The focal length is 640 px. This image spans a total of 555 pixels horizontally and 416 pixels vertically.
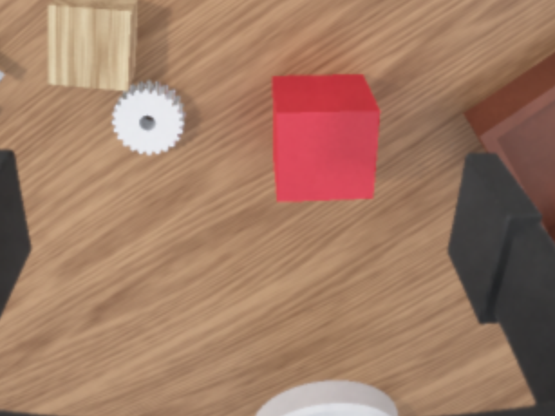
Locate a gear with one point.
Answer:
(154, 107)

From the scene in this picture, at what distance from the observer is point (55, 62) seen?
0.226 m

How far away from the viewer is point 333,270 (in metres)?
0.310

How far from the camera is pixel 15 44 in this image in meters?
0.239

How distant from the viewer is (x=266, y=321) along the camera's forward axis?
32.7 cm

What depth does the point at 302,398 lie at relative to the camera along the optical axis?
348 millimetres

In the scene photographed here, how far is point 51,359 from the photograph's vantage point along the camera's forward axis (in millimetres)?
339

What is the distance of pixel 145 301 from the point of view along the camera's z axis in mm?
316

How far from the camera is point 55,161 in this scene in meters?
0.270

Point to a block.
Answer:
(324, 138)
